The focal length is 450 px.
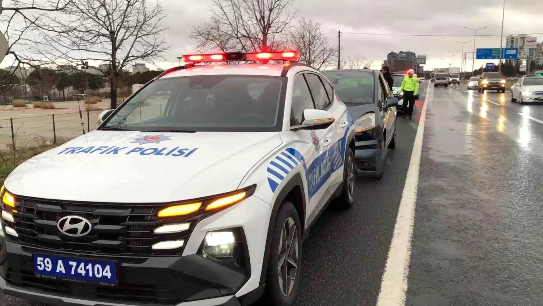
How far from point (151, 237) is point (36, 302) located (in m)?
0.83

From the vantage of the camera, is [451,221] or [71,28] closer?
[451,221]

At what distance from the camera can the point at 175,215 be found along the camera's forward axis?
2.31 meters

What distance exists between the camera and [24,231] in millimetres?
2482

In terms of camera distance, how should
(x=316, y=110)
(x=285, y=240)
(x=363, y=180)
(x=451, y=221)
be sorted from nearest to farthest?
(x=285, y=240) → (x=316, y=110) → (x=451, y=221) → (x=363, y=180)

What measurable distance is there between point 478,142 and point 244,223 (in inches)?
378

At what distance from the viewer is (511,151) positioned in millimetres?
9305

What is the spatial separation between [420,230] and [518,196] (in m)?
2.12

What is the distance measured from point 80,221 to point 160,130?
133 cm

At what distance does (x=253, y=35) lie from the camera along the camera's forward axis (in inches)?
832

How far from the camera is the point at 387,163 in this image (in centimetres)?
812

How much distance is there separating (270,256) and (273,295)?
0.26 metres

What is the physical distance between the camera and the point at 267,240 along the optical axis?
2.60m

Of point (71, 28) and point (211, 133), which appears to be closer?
point (211, 133)

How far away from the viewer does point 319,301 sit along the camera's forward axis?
319 cm

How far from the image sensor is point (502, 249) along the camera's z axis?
13.5ft

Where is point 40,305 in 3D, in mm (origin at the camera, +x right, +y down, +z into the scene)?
(-1602, 1055, 3135)

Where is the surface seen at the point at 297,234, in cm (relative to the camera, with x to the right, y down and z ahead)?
(18, 58, 320)

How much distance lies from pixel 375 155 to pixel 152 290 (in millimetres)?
4998

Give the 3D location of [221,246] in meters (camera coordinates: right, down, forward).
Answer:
(-0.27, 0.49, 2.38)

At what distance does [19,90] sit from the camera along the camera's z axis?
26.2 ft

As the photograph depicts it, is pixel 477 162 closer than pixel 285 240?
No

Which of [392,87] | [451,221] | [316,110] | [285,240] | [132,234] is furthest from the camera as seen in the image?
[392,87]
